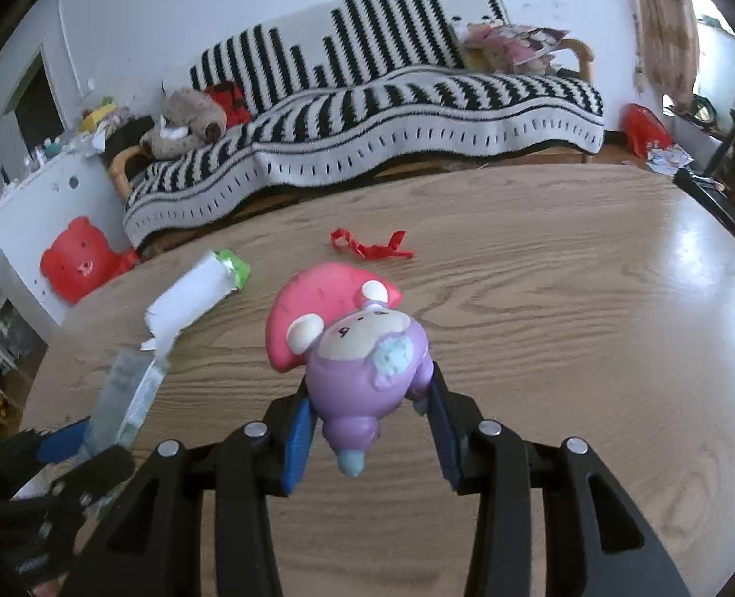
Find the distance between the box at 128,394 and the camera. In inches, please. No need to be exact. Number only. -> 4
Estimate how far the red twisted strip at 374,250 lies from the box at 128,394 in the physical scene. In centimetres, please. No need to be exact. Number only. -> 21
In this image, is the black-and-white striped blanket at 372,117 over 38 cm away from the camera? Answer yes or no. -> yes
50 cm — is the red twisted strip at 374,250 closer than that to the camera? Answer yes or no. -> yes
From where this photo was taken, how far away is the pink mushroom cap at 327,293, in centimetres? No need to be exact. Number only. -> 11
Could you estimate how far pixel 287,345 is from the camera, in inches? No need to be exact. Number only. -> 4
